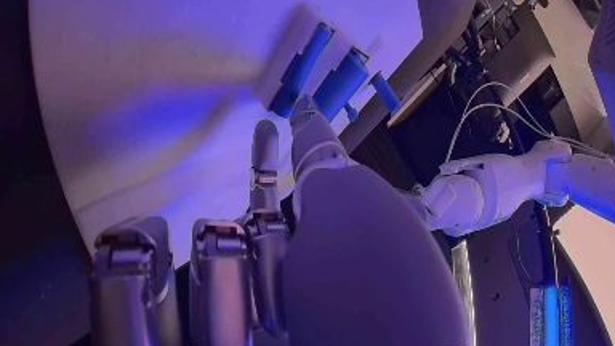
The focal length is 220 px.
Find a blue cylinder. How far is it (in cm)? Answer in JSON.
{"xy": [335, 90], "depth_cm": 13.4}
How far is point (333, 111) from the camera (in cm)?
14.5
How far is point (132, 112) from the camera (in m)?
0.07
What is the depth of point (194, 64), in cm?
7.9
